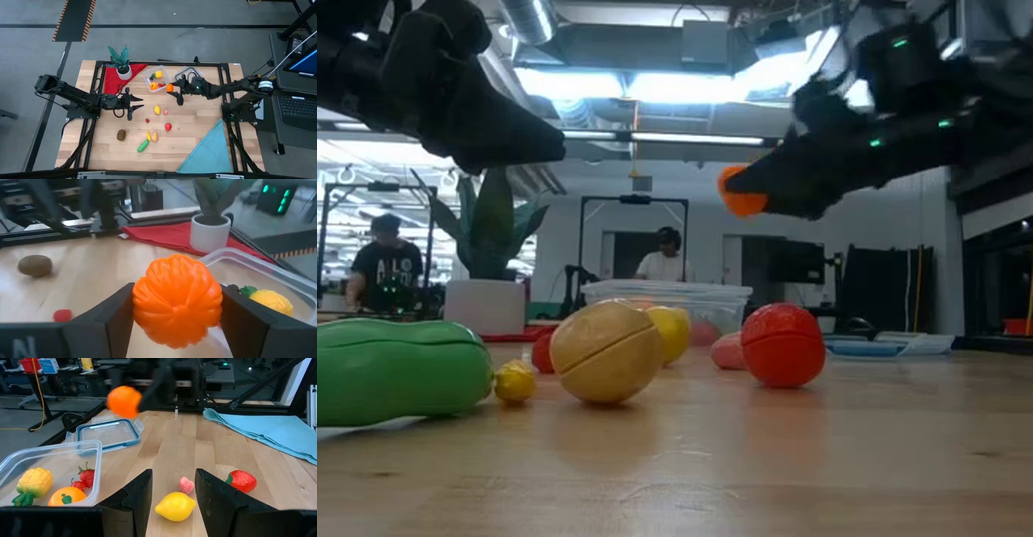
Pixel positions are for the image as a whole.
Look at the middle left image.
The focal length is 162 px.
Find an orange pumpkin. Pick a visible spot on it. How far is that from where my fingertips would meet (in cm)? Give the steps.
Where the fingertips would meet: at (174, 294), depth ≈ 10.9 cm
Orange pumpkin: at (177, 298), depth ≈ 7.7 cm
Ahead = object depth - fingertip depth = 7.7 - 10.9 = -3.2 cm
Right of the fingertips ≈ -0.2 cm
Down from the fingertips ≈ -0.4 cm
Total distance = √(ahead² + right² + down²) = √((-3.2)² + (-0.2)² + (-0.4)²) = 3.2 cm
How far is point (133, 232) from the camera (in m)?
0.500
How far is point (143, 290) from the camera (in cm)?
8.2
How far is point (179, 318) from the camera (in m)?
0.077
